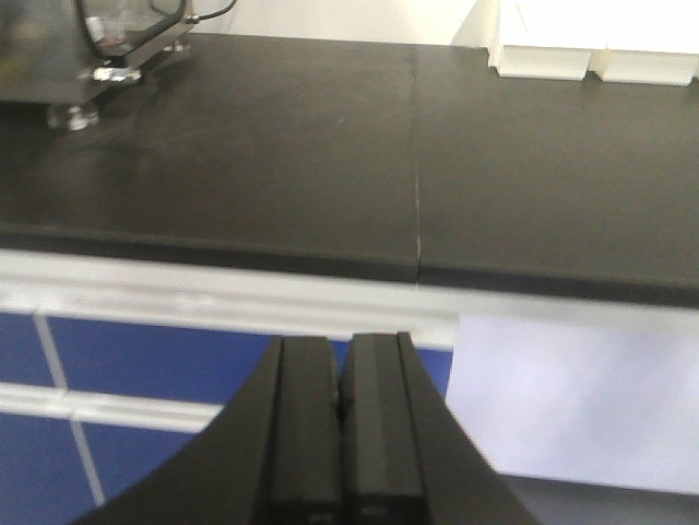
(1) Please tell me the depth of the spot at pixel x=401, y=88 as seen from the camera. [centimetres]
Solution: 78.8 centimetres
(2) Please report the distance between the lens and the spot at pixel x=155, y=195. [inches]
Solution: 19.8 inches
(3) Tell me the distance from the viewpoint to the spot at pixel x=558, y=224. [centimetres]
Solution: 47.3 centimetres
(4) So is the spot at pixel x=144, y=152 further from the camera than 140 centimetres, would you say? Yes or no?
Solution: No
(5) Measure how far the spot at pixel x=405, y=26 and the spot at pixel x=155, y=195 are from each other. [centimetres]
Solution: 71.4 centimetres
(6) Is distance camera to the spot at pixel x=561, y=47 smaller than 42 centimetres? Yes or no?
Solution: No
